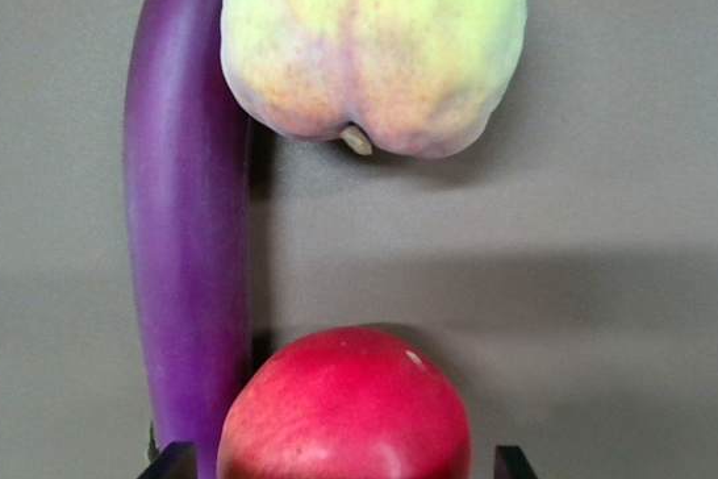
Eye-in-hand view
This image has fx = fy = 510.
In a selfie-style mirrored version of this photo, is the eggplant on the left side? no
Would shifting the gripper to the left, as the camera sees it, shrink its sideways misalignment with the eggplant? yes
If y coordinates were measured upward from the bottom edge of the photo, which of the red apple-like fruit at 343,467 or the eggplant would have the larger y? the eggplant
